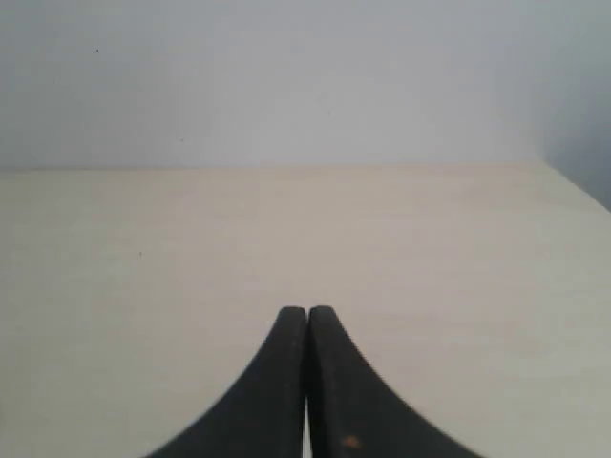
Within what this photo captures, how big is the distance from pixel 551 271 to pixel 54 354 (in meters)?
0.455

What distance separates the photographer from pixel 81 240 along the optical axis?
0.510 m

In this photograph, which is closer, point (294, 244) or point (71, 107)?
point (294, 244)

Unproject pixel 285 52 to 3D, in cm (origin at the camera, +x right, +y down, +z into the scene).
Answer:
(-2.3, -19.7, 59.4)

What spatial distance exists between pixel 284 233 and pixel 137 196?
0.687 ft

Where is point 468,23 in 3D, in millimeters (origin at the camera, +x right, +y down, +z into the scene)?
(202, -229, 584)

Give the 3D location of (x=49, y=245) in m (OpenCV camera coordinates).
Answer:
(-0.269, 0.038, 0.500)

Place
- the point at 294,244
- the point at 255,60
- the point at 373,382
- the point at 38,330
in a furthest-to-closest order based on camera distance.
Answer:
1. the point at 255,60
2. the point at 294,244
3. the point at 38,330
4. the point at 373,382

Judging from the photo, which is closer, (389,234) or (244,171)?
(389,234)

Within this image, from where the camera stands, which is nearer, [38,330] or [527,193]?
[38,330]

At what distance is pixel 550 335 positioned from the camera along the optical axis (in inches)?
15.52

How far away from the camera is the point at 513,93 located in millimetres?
640

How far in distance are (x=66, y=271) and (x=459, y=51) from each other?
0.522 meters

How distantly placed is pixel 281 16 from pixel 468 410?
465 mm

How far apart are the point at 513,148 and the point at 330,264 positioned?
381mm

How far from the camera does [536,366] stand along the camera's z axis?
1.195 feet

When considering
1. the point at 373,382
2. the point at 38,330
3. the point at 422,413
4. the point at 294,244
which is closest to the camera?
the point at 373,382

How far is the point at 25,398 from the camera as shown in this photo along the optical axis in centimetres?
33.3

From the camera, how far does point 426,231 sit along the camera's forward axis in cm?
53.5

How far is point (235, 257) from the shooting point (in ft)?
1.593

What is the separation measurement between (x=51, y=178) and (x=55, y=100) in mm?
105

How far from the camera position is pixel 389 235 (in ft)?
1.731

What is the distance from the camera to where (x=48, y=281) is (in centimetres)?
44.9
